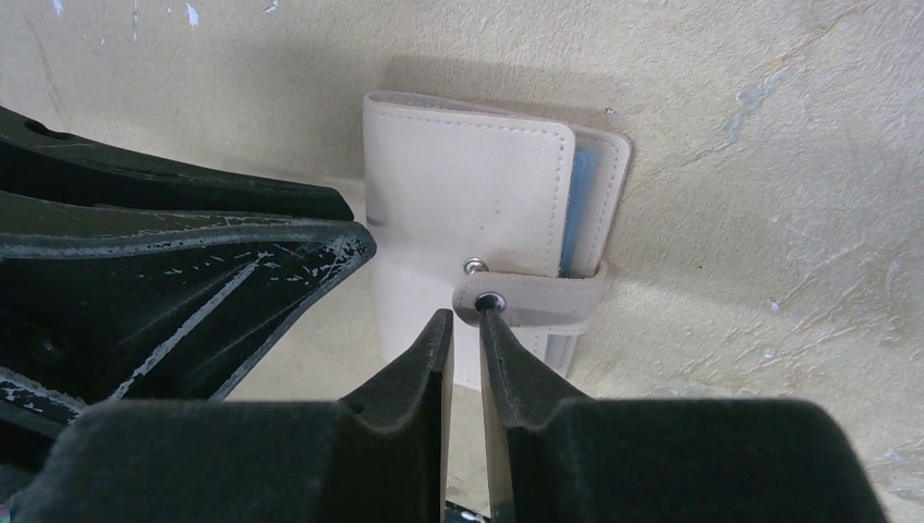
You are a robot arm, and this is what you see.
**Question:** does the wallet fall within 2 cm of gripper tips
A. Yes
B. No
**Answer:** B

